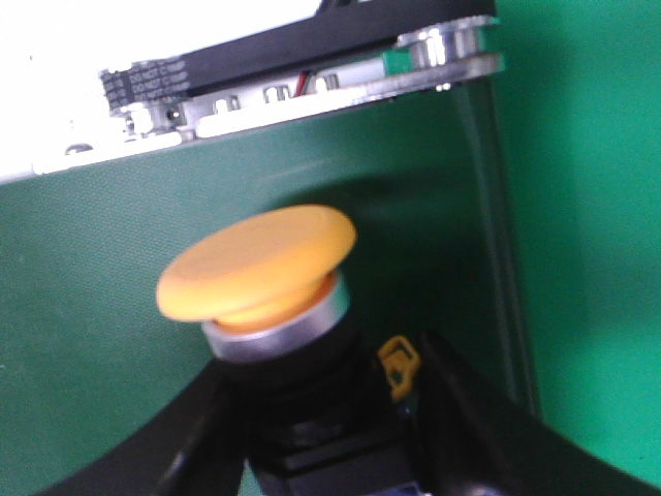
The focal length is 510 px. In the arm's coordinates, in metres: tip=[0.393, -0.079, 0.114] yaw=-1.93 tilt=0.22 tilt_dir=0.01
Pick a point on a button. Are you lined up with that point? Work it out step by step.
Button: at (259, 271)
Going straight down, the gripper lands at: (340, 375)
Offset right in the image ≈ -0.012 m
Offset up in the image ≈ 0.030 m
Image right, in the arm's axes = (cos(yaw), sin(yaw)) = (cos(-1.93), sin(-1.93)) = (-0.352, -0.936)
Image up, in the arm's axes = (-sin(yaw), cos(yaw)) = (0.936, -0.352)
Move = offset right × image right + offset up × image up = -0.012 × (-0.352, -0.936) + 0.030 × (0.936, -0.352) = (0.032, 0.001) m
Goal = tip + move = (0.393, -0.079) + (0.032, 0.001) = (0.425, -0.078) m
Length of the move = √(0.032² + 0.001²) = 0.032 m
Lined up (within 0.02 m)? 0.032 ≥ 0.02, so no
